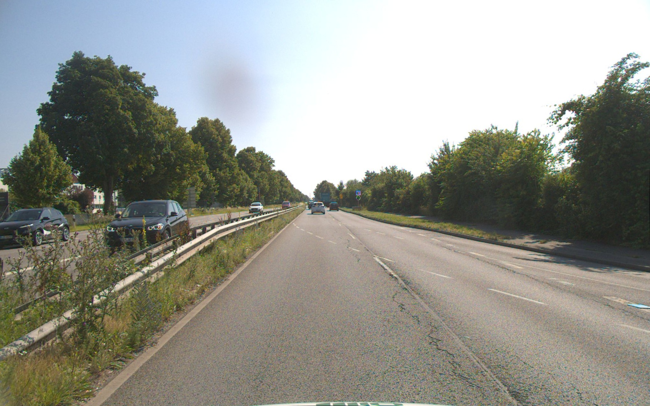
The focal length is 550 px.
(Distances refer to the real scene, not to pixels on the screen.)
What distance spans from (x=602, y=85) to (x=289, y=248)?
13.1 metres

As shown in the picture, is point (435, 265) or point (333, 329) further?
point (435, 265)

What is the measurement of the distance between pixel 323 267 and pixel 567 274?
229 inches

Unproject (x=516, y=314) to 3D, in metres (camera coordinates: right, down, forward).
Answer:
(2.68, 1.57, 7.87)

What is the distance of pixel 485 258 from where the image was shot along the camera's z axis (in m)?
16.2

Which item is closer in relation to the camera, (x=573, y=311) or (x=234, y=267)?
(x=573, y=311)

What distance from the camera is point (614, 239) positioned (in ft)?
68.3

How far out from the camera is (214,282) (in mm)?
9836

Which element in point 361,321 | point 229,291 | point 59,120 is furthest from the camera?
point 59,120

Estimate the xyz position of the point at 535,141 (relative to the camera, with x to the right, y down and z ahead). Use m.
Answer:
(10.23, -2.76, 27.29)

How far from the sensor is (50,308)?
6091 mm

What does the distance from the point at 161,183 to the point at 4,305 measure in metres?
69.0

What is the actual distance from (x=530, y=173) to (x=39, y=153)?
38196 millimetres

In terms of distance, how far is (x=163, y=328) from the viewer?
640 cm

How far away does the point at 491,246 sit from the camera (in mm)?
21115

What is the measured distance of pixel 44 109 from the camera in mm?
57818

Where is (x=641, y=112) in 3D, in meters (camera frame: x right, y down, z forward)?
(11.55, -3.10, 20.27)

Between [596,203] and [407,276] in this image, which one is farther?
[596,203]

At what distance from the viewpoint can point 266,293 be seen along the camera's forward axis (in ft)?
30.1

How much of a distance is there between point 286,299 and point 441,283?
3571 mm

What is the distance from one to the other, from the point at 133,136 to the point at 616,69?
156 feet

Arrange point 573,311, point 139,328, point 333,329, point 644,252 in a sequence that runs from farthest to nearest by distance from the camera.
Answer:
point 644,252 → point 573,311 → point 333,329 → point 139,328

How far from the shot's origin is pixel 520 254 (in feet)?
59.0
